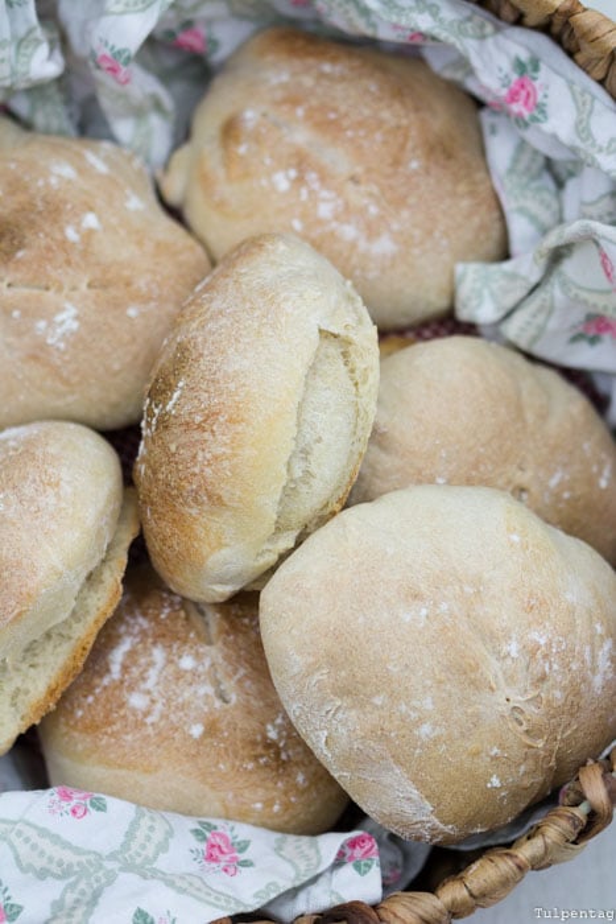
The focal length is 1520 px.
| depth reading for the round dinner roll at <253, 417> (inches) | 14.8 |
| length of the round dinner roll at <253, 417> (inches) | 3.7 |
